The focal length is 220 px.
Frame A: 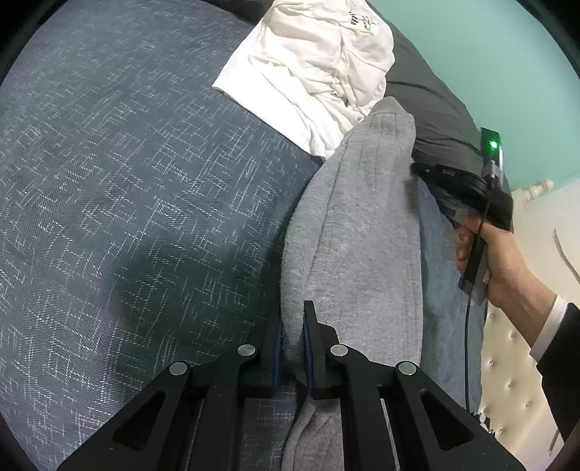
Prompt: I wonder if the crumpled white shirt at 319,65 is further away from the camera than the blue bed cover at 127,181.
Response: yes

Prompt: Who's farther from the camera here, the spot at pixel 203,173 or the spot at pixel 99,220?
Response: the spot at pixel 203,173

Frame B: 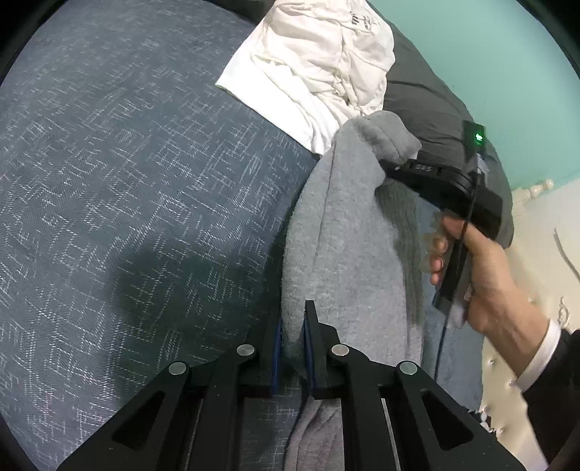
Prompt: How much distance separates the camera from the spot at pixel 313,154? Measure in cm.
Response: 21.8 centimetres

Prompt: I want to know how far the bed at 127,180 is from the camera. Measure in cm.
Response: 10.3 centimetres

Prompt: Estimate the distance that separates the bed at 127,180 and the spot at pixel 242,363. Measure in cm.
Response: 11.9 centimetres

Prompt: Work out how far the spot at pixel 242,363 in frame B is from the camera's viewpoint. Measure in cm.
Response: 6.7 centimetres

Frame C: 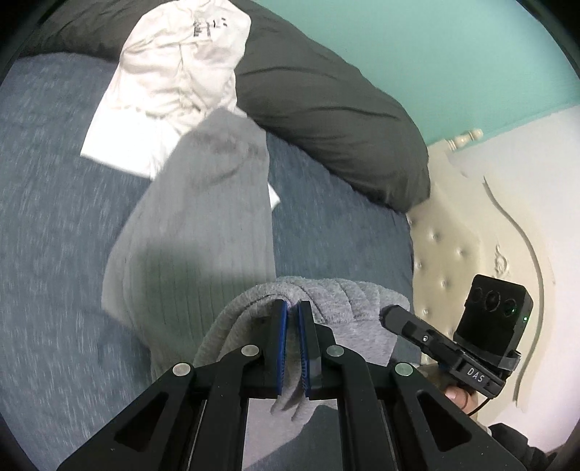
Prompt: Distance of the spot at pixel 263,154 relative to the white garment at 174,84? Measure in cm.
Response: 20.7 centimetres

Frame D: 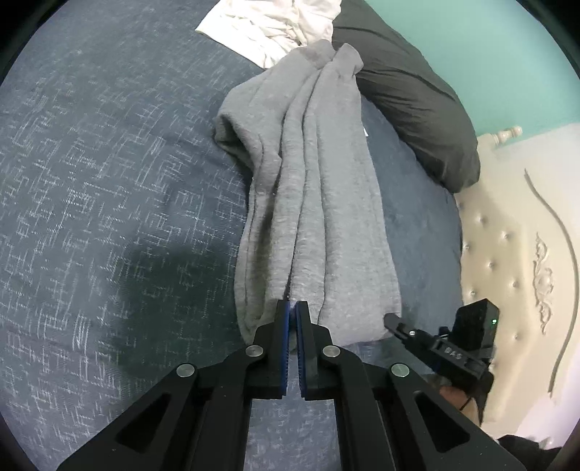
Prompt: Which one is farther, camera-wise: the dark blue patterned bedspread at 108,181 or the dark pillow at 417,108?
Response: the dark pillow

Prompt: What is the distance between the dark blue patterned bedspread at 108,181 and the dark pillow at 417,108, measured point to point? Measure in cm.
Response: 58.3 centimetres

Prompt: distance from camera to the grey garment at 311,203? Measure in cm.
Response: 15.7 centimetres

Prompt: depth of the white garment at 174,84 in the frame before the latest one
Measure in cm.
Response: 24.9 centimetres

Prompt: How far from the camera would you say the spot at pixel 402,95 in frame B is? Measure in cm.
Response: 29.9 centimetres

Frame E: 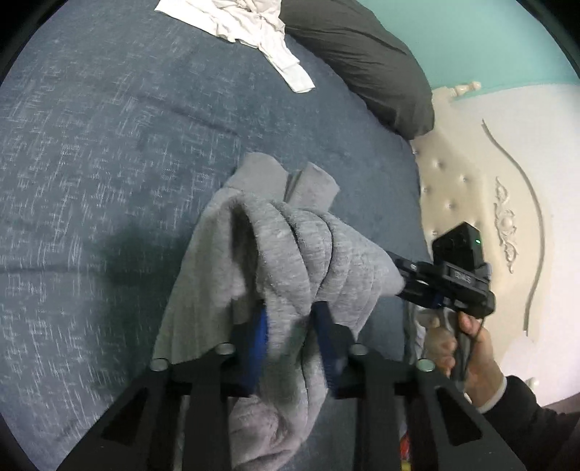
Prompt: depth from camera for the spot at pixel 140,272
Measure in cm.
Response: 13.7 centimetres

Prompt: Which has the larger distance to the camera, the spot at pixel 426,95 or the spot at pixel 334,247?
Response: the spot at pixel 426,95

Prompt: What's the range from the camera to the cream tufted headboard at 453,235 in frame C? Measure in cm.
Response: 63.3 centimetres

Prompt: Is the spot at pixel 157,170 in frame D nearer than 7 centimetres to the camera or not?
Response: no

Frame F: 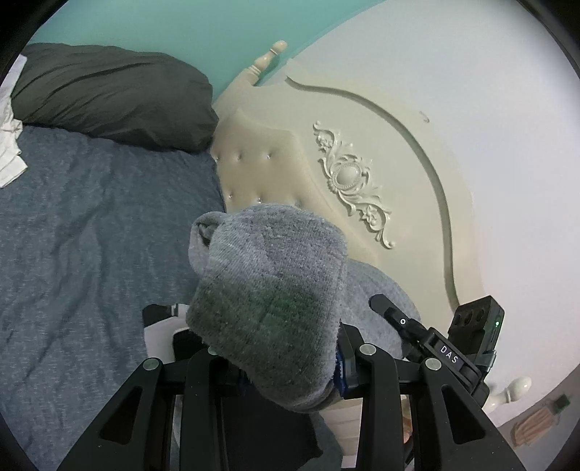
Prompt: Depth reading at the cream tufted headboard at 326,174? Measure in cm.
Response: 52.4 centimetres

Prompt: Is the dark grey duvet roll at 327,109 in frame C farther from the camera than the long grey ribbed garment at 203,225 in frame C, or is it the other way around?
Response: the dark grey duvet roll

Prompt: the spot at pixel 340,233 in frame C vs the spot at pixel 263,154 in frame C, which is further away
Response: the spot at pixel 340,233 in frame C

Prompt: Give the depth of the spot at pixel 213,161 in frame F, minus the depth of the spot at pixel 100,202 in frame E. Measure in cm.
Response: 65.7 centimetres

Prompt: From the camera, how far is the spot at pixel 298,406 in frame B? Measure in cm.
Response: 13.2 centimetres

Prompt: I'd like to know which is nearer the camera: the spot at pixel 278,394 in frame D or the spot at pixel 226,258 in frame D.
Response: the spot at pixel 278,394 in frame D

